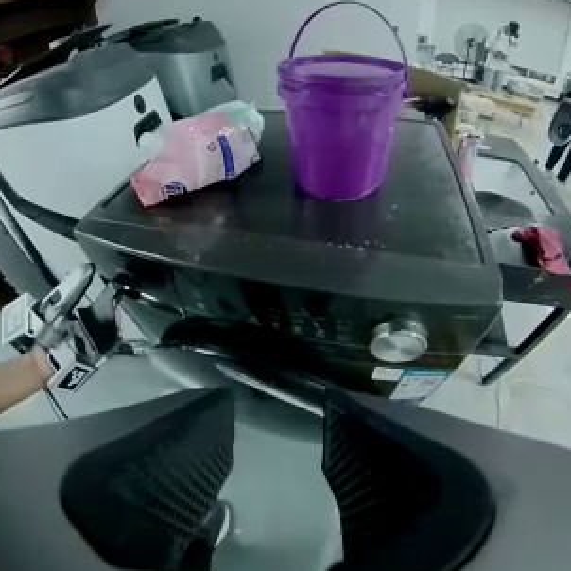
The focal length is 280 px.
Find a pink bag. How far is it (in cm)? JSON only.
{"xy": [195, 155], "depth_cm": 38.6}
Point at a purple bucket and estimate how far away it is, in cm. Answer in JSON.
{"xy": [339, 120], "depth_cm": 30.6}
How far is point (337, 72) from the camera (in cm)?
28.5
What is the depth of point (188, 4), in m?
1.174
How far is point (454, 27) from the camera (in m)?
3.812
